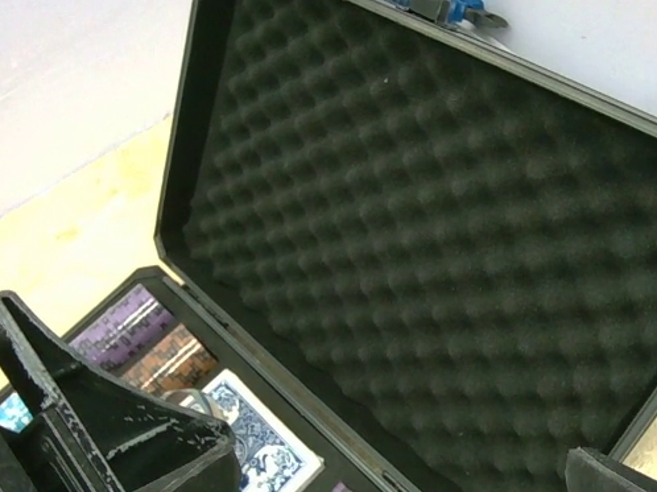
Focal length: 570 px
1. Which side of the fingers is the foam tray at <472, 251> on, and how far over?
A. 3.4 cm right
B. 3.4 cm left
A
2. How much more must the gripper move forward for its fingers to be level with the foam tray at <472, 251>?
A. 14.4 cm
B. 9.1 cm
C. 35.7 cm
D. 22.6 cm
A
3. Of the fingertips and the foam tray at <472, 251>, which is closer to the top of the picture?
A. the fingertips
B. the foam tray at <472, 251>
B
